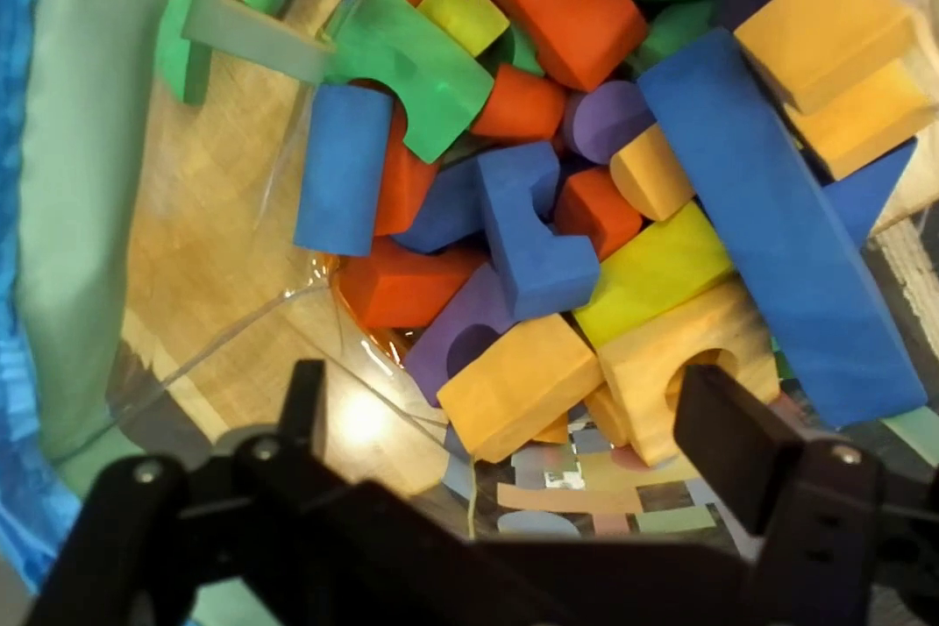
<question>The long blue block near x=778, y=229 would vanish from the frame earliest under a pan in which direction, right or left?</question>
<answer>Left.</answer>
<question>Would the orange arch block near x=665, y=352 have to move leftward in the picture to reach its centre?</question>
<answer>Yes.</answer>
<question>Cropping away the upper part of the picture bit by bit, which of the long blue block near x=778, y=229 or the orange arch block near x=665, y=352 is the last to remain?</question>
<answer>The orange arch block.</answer>
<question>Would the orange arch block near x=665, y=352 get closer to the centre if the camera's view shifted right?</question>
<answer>Yes.</answer>
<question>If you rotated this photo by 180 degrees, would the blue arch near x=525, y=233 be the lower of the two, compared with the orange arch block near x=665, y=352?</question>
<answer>Yes.</answer>
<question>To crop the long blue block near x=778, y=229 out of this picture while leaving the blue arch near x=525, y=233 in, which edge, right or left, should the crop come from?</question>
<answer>Right.</answer>
